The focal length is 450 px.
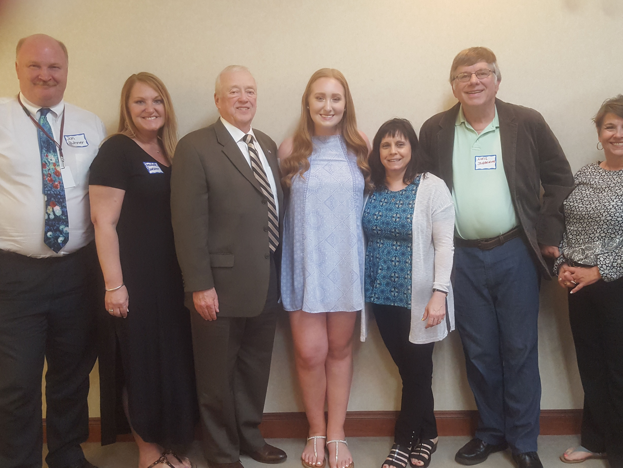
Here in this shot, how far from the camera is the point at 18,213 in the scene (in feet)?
6.80

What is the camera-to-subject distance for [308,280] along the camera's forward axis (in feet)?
6.91

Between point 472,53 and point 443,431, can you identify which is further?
point 443,431

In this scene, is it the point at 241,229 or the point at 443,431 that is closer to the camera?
the point at 241,229

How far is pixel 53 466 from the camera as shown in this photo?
7.72 ft

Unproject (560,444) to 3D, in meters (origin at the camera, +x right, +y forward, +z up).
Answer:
(1.38, 2.38, -1.16)

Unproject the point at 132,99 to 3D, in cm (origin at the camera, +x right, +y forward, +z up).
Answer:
(-82, 215, 62)

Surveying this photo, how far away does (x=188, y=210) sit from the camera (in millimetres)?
1967

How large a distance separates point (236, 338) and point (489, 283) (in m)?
1.25

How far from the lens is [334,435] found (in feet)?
7.64

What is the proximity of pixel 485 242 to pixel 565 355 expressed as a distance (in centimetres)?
97

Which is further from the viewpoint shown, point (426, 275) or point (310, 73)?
point (310, 73)

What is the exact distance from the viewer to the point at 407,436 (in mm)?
2237

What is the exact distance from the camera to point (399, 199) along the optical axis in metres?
2.05

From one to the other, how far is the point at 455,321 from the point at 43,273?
1.96 m

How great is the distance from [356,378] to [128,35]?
2270 millimetres

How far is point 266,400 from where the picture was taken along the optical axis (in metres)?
2.64

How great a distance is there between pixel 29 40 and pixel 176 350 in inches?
60.7

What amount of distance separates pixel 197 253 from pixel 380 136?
3.23ft

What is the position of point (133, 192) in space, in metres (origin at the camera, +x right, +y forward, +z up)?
(-0.78, 2.07, 0.19)

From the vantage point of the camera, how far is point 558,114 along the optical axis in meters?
2.36
